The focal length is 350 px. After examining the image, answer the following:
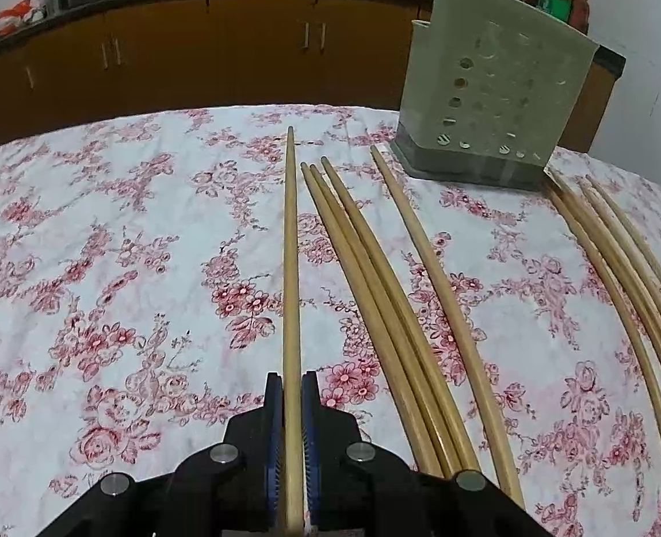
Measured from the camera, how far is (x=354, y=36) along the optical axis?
1.119m

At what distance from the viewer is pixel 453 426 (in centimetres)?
12.2

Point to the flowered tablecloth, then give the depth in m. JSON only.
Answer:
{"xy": [62, 278], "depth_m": 0.149}

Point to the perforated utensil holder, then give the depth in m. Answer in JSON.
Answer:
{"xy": [493, 88], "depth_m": 0.197}

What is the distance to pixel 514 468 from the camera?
112 millimetres

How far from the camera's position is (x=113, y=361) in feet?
0.407

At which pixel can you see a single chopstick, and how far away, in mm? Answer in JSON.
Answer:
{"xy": [437, 289], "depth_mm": 172}

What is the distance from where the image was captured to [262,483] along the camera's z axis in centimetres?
6.5

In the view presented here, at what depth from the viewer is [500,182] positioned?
0.844ft

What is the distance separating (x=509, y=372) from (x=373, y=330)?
0.069 meters

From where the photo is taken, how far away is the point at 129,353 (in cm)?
12.8

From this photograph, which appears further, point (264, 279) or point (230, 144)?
point (230, 144)

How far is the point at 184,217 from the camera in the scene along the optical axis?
19.0cm

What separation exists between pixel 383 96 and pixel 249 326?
1.408 meters

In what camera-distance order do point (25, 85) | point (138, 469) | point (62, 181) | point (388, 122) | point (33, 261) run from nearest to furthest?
1. point (138, 469)
2. point (33, 261)
3. point (62, 181)
4. point (388, 122)
5. point (25, 85)

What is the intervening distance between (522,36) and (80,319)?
0.295 meters

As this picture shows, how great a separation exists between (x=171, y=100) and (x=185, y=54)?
0.204 m

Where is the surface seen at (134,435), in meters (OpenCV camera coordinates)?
(-0.071, 0.061, 0.106)

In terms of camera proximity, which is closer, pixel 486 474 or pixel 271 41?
pixel 486 474

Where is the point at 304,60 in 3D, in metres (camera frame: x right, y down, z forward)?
(-0.079, -0.784, 1.171)
